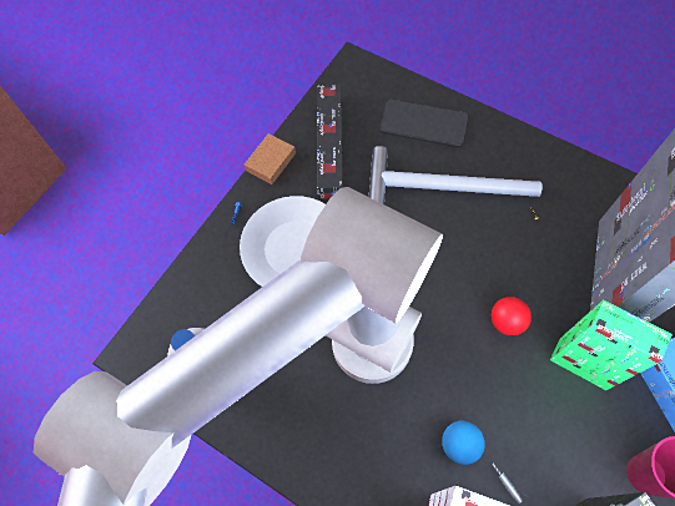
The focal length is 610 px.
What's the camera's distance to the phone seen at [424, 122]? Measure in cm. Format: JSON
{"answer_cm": 107.3}
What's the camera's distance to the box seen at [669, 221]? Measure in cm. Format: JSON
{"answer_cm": 71.2}
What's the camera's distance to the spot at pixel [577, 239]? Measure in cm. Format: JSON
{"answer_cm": 98.5}
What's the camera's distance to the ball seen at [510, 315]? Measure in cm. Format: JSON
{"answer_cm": 87.9}
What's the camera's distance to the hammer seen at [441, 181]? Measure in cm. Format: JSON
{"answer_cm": 100.6}
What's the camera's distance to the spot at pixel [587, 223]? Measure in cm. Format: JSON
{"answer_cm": 99.6}
